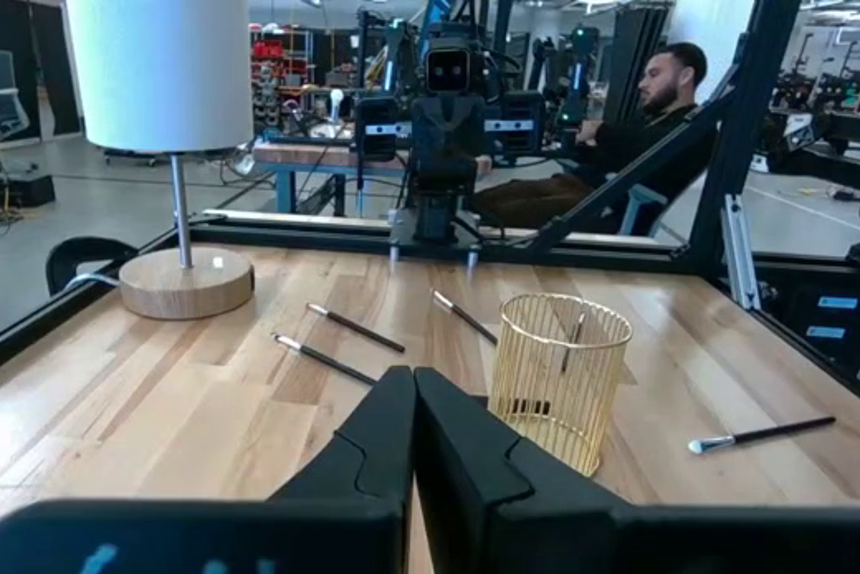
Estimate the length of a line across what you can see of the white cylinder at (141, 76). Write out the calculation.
Physical size ~ 14.6 cm
Opposite edges: (78, 76), (248, 76)
Size in the image = 248 - 78 = 170 px
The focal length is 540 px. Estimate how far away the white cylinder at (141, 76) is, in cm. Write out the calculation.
Depth = focal length * physical size / size in the image = 540 * 14.6 / 170 = 46.4 cm
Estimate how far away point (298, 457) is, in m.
0.358
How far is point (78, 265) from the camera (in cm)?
62.3
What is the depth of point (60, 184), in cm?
477.6
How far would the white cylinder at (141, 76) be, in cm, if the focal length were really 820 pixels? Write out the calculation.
Depth = focal length * physical size / size in the image = 820 * 14.6 / 170 = 70.4 cm
